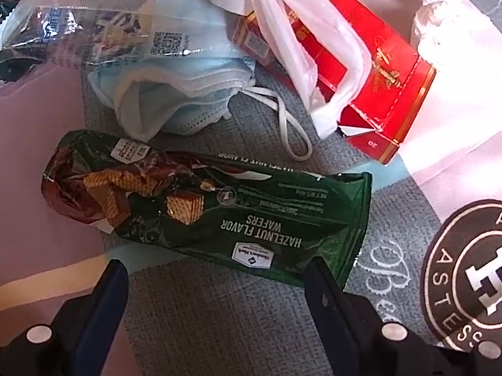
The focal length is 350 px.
**Is the green hazelnut wafer wrapper's center x pixel coordinate greater than the crumpled tissue's?**
no

**If you read the image row by row starting at the top edge, which of the blue face mask or the green hazelnut wafer wrapper comes up first?**
the blue face mask

**If this image loads line by line from the bottom up, which of the blue face mask or the green hazelnut wafer wrapper appears on screen first?**
the green hazelnut wafer wrapper

**To remove the crumpled tissue from the shot by discarding one half, right or left, which half goes?**
right

